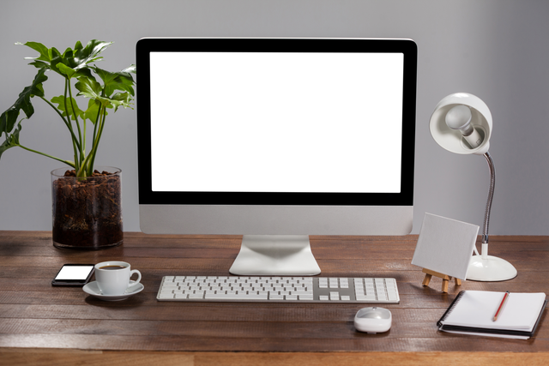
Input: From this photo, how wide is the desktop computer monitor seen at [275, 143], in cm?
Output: ~50.8 centimeters
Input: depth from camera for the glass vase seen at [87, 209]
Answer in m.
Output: ~1.583 meters
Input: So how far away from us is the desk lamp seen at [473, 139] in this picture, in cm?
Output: ~142.6 centimeters
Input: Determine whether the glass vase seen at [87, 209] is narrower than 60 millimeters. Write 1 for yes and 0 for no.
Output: 0
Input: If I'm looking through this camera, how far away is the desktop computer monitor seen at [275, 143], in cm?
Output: ~144.4 centimeters
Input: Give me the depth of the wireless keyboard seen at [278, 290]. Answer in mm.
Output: ~1344 millimeters
